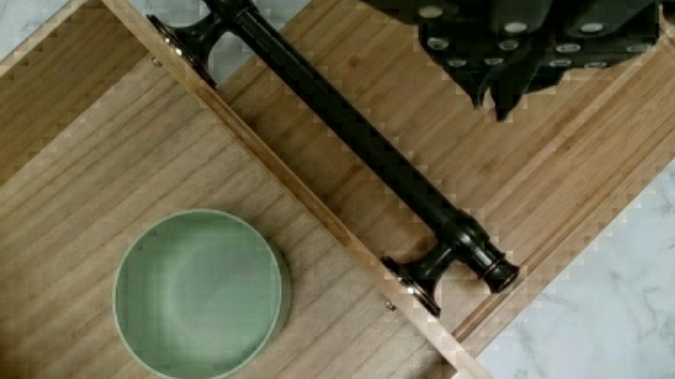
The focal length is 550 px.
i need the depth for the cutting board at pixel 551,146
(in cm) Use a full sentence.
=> Measured from the camera, the cutting board at pixel 551,146 is 43.5 centimeters away.
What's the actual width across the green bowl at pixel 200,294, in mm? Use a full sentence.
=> To fit around the green bowl at pixel 200,294, the fingers should spread 115 millimeters.
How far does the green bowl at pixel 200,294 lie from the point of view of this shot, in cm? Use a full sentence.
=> The green bowl at pixel 200,294 lies at roughly 40.4 centimeters from the camera.
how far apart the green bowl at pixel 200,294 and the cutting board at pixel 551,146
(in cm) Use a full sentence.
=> The green bowl at pixel 200,294 and the cutting board at pixel 551,146 sit about 29.1 centimeters from each other.
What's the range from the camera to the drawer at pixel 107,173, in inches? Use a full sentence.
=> In this image, the depth of the drawer at pixel 107,173 is roughly 16.9 inches.
